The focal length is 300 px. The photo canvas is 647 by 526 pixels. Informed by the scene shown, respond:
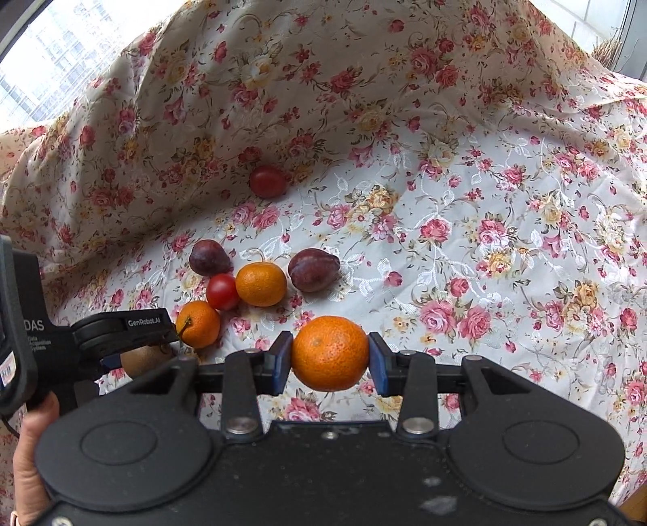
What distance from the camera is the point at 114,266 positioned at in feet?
1.091

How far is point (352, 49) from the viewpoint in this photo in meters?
0.217

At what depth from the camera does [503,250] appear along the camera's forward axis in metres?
0.240

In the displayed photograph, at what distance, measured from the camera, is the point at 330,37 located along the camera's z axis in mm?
207

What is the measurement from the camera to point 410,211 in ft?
0.905

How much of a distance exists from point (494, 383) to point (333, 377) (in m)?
0.062

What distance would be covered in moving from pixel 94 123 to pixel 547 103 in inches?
20.87

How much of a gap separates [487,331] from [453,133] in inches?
8.22

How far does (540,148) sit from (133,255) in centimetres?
52.1

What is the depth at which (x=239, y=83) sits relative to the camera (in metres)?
0.220

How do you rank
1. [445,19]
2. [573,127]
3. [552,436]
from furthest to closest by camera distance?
[573,127] → [445,19] → [552,436]

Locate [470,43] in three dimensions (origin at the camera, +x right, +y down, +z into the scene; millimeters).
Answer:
(140, -225, 221)

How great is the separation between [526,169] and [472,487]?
327 millimetres

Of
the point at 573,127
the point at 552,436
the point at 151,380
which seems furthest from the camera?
the point at 573,127

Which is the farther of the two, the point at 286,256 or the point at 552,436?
the point at 286,256

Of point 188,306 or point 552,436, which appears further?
point 188,306

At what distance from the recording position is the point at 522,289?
22.3cm

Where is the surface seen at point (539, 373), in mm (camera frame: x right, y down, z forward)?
(172, 90, 196)

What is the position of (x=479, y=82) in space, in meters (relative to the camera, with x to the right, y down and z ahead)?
(0.166, -0.206, 0.265)

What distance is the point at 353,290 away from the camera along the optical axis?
0.842 ft

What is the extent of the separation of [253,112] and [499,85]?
29.0 centimetres

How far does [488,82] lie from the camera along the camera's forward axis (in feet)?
0.892

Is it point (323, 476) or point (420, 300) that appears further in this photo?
point (420, 300)
